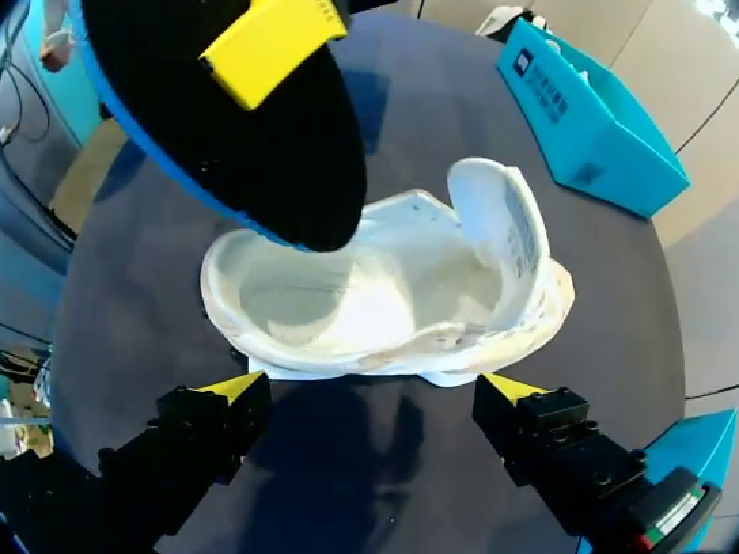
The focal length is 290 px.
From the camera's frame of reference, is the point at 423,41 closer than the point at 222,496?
No

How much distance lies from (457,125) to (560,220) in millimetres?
190

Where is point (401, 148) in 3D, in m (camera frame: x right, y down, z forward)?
(0.037, -0.150, 0.310)

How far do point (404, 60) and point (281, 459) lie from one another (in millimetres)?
591

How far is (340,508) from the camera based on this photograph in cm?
17.4

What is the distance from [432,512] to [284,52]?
29.7cm

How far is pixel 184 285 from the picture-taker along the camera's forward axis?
22.3cm

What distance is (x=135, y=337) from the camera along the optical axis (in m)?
0.20

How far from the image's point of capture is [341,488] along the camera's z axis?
182 mm

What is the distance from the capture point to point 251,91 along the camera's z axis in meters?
0.05

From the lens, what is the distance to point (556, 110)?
306 mm

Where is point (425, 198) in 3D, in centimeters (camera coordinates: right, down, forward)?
(2.9, -4.0, 14.2)

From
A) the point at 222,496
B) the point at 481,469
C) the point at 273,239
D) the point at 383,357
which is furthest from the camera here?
the point at 481,469

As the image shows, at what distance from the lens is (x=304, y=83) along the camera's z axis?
0.07m

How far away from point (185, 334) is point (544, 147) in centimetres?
51.8

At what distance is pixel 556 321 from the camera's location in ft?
0.66

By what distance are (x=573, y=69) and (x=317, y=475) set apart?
1.856ft

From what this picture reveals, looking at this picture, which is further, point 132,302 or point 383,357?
point 132,302

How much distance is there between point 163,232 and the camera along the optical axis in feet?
0.78

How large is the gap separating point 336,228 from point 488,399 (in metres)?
0.08

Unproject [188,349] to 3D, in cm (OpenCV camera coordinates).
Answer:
(-15.6, 6.3, 20.5)

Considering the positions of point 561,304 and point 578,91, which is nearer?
point 561,304

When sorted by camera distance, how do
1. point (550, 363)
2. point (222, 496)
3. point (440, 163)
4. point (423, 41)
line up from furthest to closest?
point (423, 41)
point (440, 163)
point (550, 363)
point (222, 496)
